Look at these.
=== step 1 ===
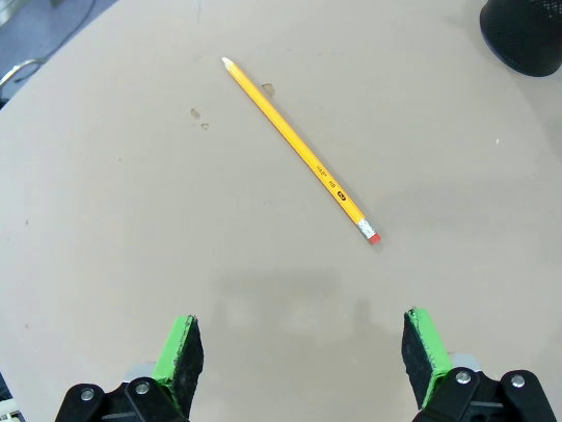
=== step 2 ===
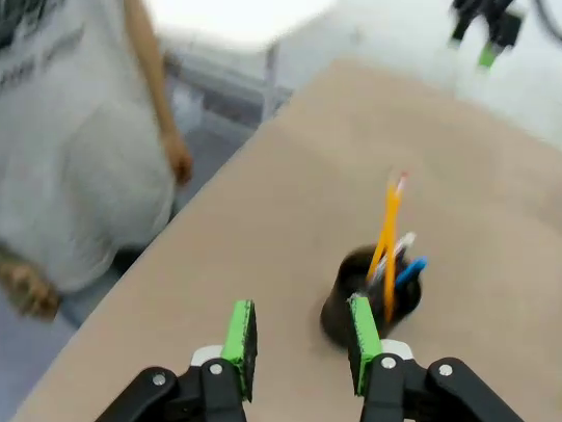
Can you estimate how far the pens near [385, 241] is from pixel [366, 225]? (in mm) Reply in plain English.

roughly 161 millimeters

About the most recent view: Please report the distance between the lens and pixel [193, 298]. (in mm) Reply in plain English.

It's 410 millimeters away.

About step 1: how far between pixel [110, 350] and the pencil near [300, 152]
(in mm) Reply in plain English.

They're about 208 millimeters apart.

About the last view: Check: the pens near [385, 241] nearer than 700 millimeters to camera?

Yes

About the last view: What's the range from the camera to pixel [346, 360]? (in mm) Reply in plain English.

Approximately 378 millimeters.

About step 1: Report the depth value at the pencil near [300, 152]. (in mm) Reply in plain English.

Roughly 252 millimeters from the viewpoint.

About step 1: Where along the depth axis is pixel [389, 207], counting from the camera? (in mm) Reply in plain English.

242 millimeters from the camera.

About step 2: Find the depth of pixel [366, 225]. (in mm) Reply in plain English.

Depth: 497 millimeters.

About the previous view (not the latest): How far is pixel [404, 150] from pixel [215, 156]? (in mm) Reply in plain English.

The distance is about 133 millimeters.

